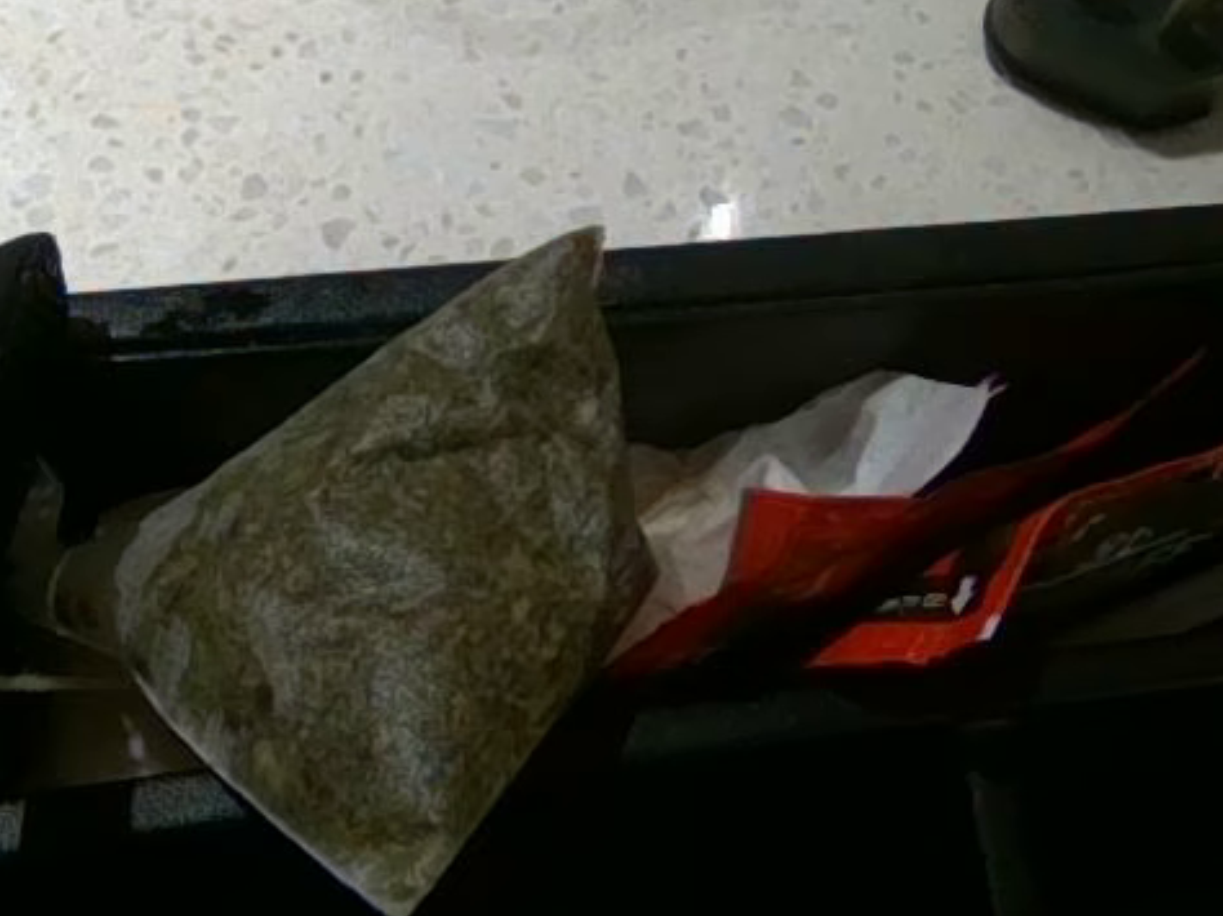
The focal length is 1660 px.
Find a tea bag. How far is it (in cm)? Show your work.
Position in the image: (385, 587)
Endpoints: (209, 765), (620, 384)
Size in the image = √((620 − 209)² + (765 − 384)²) = 560 px
Physical size ≈ 4.0 cm
Distance from the camera = focal length × physical size ÷ size in the image = 1660 × 4.0 ÷ 560 = 11.9 cm
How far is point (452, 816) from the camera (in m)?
0.11
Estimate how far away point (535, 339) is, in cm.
12.4
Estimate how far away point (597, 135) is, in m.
0.26
